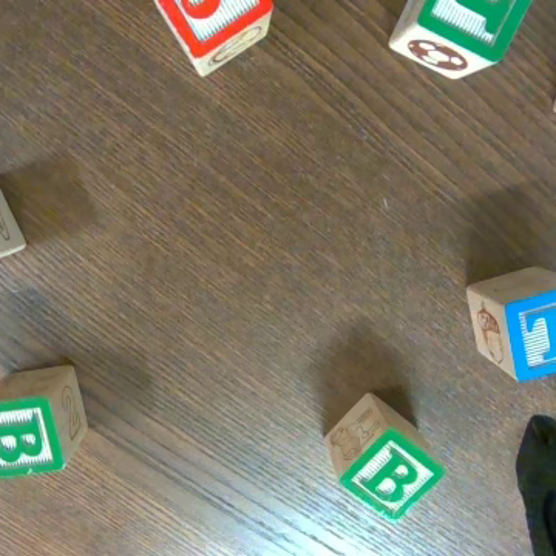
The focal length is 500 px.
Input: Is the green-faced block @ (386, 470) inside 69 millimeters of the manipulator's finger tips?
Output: no
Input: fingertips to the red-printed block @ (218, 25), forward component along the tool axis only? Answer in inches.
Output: That'd be 4 inches.
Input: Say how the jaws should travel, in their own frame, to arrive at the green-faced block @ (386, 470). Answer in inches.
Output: Shift 2 inches right, 3 inches down and 3 inches forward.
